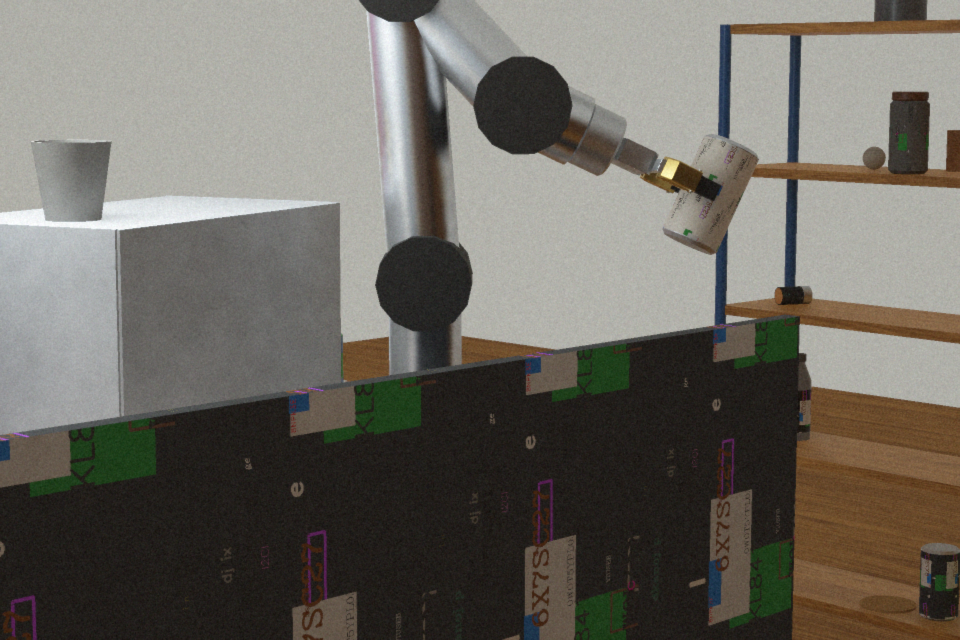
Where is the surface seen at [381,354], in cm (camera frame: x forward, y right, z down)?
(793.5, -41.8, 14.6)

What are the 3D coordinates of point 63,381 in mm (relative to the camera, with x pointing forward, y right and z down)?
(1881, -419, 62)

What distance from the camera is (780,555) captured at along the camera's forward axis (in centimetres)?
205.9

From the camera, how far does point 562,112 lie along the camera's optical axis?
2000mm

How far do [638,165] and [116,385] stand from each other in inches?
24.19

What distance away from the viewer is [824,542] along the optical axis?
479.4 cm

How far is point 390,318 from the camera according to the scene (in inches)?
82.70

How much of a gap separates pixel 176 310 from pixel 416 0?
1.380 feet

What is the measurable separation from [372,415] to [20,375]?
0.479 m

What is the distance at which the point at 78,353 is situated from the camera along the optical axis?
186.8cm

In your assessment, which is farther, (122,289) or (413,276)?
(413,276)

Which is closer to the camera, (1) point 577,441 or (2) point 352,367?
(1) point 577,441

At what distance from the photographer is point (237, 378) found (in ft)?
6.670

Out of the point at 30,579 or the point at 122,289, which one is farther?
the point at 122,289

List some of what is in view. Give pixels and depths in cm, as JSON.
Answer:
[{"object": "cup", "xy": [72, 178], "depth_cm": 190.8}]

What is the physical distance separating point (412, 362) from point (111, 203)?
415mm

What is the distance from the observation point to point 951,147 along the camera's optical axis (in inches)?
126.10

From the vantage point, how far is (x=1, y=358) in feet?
6.277
